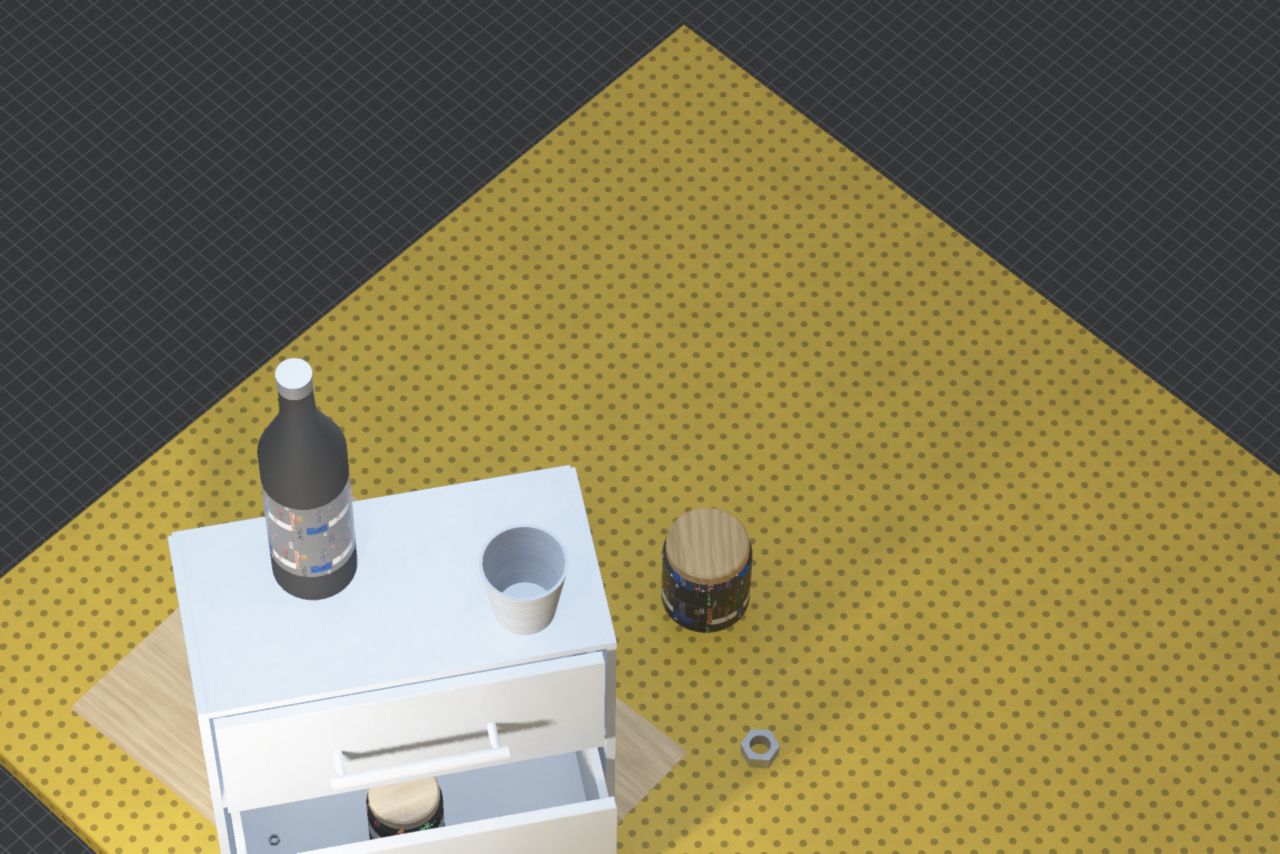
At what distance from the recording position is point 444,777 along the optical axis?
3809 mm

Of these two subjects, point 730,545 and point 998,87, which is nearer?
point 730,545

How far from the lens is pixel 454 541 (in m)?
3.568

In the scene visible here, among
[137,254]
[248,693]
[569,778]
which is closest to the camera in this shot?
[248,693]

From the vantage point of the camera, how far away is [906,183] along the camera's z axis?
17.208ft

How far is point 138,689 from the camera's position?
3.870m

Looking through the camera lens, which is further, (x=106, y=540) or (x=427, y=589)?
(x=106, y=540)

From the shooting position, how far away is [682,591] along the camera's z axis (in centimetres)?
385.3

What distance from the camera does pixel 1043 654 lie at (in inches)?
153.65

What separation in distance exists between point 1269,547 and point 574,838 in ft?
2.602

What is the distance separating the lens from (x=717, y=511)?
386.5cm

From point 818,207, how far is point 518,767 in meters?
0.734

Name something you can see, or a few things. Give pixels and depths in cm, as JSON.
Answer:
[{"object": "bottle", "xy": [306, 492], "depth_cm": 338.5}, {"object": "nut", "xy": [759, 739], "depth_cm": 383.8}]

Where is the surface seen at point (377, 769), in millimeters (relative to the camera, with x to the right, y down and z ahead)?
(-231, 301, 3537)

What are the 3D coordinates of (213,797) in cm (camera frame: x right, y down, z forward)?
(-38.1, 33.1, 359.6)

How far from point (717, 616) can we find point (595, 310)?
403 millimetres

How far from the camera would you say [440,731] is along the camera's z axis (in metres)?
3.557

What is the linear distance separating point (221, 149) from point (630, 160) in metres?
1.173
